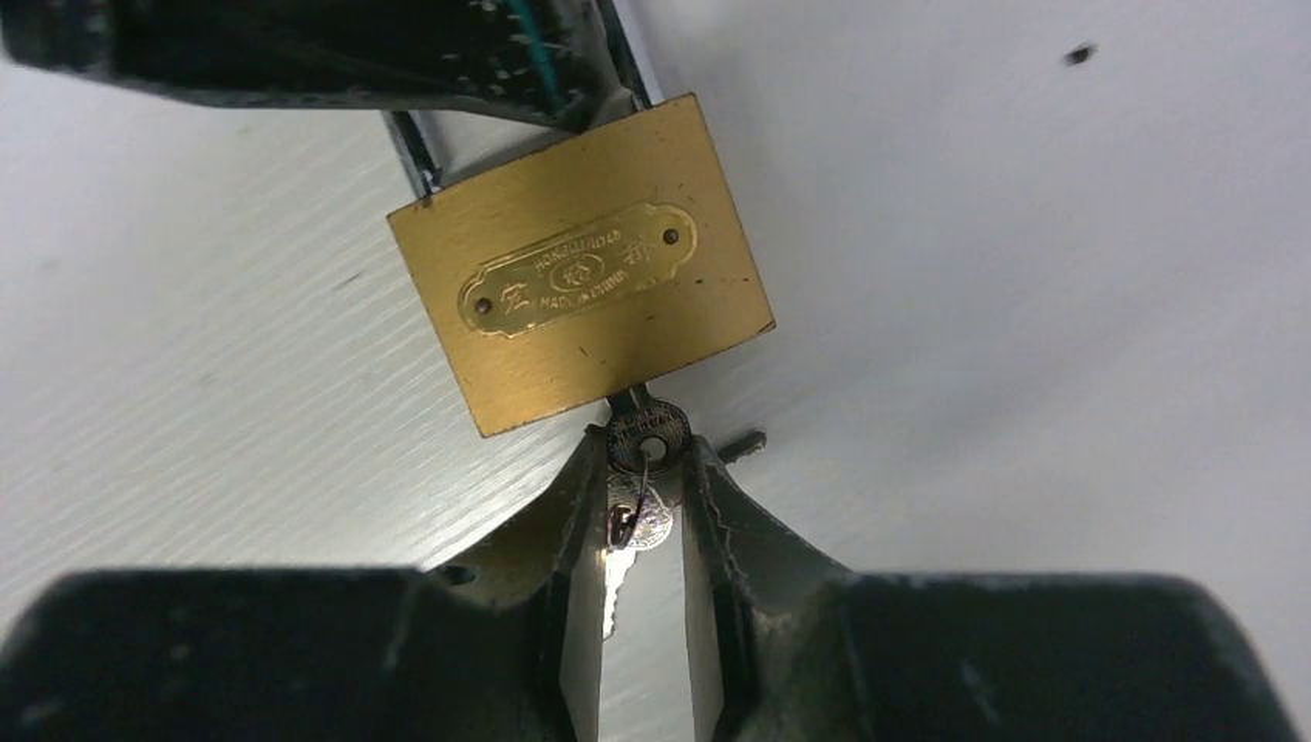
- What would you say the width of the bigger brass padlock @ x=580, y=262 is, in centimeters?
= 6.1
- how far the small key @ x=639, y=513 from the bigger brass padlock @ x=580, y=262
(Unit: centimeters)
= 5.6
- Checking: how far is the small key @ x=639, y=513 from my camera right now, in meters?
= 0.146
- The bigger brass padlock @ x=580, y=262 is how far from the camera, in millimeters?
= 125
